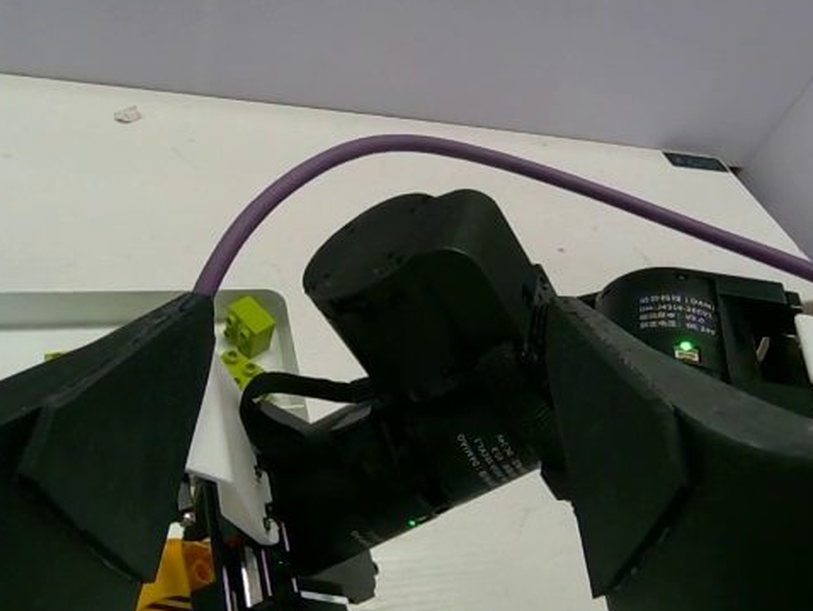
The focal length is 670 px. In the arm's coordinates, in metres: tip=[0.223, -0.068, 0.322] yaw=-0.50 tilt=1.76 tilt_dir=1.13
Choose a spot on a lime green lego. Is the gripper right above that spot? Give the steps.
Lime green lego: at (249, 329)
Spot straight below the gripper: (264, 579)
Offset right in the picture: about -0.026 m
Offset up in the picture: about 0.229 m
Picture right, in the arm's axes = (cos(yaw), sin(yaw)) = (cos(-0.50), sin(-0.50)) = (0.878, -0.479)
Picture up, in the arm's axes = (-sin(yaw), cos(yaw)) = (0.479, 0.878)
Move = offset right * picture right + offset up * picture up = -0.026 * (0.878, -0.479) + 0.229 * (0.479, 0.878) = (0.087, 0.214) m
Goal = tip + move = (0.223, -0.068) + (0.087, 0.214) = (0.310, 0.146) m
Distance to move = sqrt(0.087^2 + 0.214^2) = 0.231 m
Lined up (within 0.02 m)? 0.231 >= 0.02, so no
